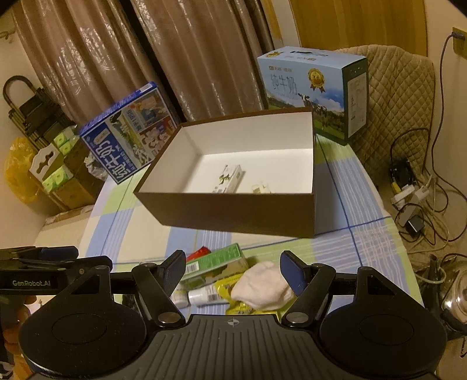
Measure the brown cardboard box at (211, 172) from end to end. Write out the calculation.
Real size ≈ 36.6 cm
Endpoints: (145, 172), (313, 172)
Apparent size = 313 − 145 = 168 px
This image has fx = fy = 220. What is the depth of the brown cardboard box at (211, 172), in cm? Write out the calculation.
Depth = focal length × real size ÷ apparent size = 220 × 36.6 ÷ 168 = 47.9 cm
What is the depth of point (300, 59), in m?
0.412
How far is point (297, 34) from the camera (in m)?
0.475
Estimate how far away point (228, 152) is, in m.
0.584
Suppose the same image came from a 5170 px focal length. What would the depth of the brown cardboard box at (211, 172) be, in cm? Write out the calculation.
Depth = focal length × real size ÷ apparent size = 5170 × 36.6 ÷ 168 = 1126.3 cm
